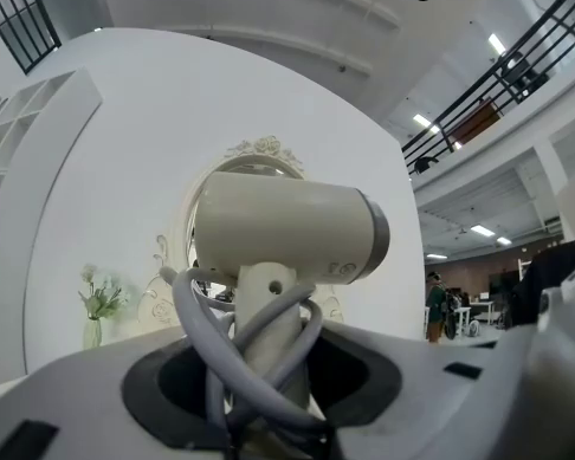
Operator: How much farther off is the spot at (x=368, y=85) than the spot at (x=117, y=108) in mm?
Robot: 2747 millimetres
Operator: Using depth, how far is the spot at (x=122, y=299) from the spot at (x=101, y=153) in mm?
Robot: 635 millimetres
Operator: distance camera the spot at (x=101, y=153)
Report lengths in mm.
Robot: 469 millimetres
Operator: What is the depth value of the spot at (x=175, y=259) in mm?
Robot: 459 millimetres
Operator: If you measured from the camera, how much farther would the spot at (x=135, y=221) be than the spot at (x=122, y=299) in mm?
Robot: 127 millimetres
